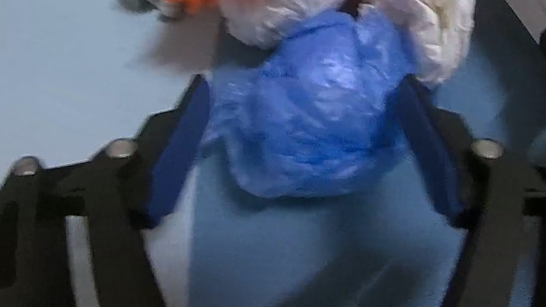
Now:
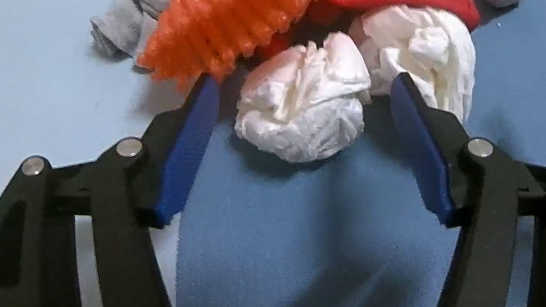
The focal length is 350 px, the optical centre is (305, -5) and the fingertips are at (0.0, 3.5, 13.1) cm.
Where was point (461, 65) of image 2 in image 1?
[461, 3]
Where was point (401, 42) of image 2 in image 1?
out of view
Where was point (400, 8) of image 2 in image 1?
out of view
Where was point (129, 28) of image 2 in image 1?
out of view
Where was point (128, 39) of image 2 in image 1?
out of view
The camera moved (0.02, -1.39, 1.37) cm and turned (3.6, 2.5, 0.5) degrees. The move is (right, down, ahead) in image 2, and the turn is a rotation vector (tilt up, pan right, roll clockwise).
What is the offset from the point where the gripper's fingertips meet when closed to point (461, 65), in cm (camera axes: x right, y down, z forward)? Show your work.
In image 1: (461, 3)
Lens distortion: too large to triangulate
Depth by eye ~ 12.5 cm
Right of the camera ~ 6.1 cm
Down from the camera ~ 2.7 cm
Offset = (right, down, depth) - fingertips = (6.1, 2.7, 12.5) - (0.0, 3.5, 13.1) = (6.1, -0.8, -0.6) cm
If I closed now, would that point be between the fingertips? no
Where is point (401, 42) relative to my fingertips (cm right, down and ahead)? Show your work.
In image 1: out of view, so can't triangulate
Depth by eye ~ 13.4 cm
Right of the camera = (x - centre x) * depth / focal length = (401 - 305) * 13.4 / 350 = 3.7 cm
Down from the camera = (y - centre y) * depth / focal length = (42 - (-5)) * 13.4 / 350 = 1.8 cm
Offset = (right, down, depth) - fingertips = (3.7, 1.8, 13.4) - (0.0, 3.5, 13.1) = (3.7, -1.7, 0.3) cm
If I closed now, would that point be between the fingertips? maybe
